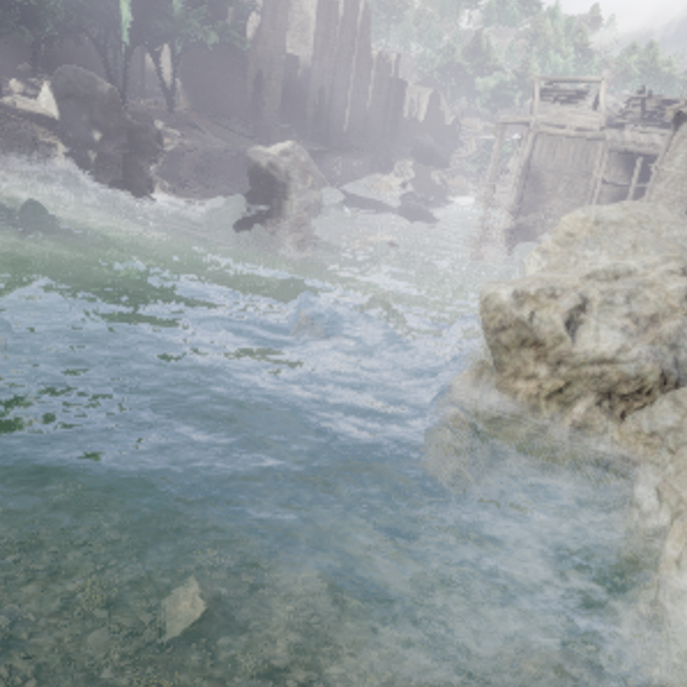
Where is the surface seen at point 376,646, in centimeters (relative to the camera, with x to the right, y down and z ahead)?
(37, 336, 779)

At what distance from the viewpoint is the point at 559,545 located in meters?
11.0

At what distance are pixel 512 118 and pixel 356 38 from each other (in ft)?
88.0

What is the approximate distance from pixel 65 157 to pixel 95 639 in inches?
1219

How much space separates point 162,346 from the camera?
55.6 feet

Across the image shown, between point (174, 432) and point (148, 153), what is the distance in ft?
99.8

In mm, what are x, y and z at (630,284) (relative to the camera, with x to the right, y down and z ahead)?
(5807, -1144, 14677)

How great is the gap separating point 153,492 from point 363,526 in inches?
125

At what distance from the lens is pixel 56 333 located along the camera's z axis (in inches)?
655

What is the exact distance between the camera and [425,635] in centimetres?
881

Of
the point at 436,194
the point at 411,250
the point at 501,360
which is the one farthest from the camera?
the point at 436,194

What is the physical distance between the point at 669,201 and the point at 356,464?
105ft

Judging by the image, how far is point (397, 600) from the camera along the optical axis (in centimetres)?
955

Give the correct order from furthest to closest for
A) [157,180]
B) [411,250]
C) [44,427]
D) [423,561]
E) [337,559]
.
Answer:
[157,180]
[411,250]
[44,427]
[423,561]
[337,559]

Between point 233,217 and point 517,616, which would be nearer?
point 517,616

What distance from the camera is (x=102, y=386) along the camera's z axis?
44.6 ft

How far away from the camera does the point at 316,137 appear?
74.8 m

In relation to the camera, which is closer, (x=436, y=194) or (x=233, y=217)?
(x=233, y=217)

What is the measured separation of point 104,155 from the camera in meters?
38.6

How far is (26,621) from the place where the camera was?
757 cm

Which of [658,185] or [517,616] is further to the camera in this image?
[658,185]

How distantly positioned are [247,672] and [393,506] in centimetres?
552

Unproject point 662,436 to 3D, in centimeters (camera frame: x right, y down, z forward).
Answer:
(517, 152, 1141)
